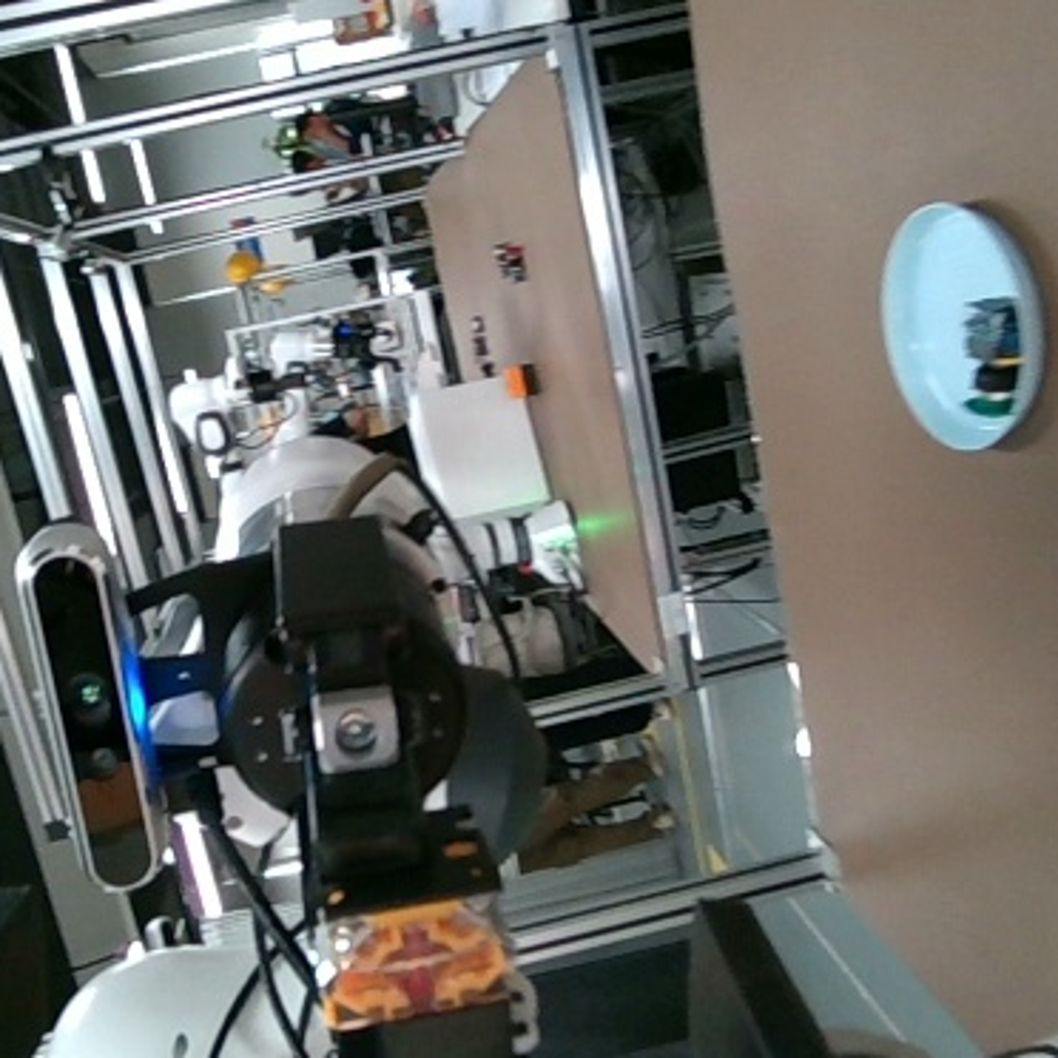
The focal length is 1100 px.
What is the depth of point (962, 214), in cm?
77.4
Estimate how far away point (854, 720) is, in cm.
120.6
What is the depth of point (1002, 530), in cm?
84.0
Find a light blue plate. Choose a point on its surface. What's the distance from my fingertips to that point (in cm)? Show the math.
Where the fingertips would meet: at (375, 922), depth ≈ 16.4 cm
Light blue plate: at (957, 260), depth ≈ 79.6 cm
Ahead = object depth − fingertip depth = 79.6 − 16.4 = 63.2 cm
Right of the fingertips ≈ 38.1 cm
Down from the fingertips ≈ -25.0 cm
Distance = √(ahead² + right² + down²) = √(63.2² + 38.1² + (-25.0)²) = 77.9 cm
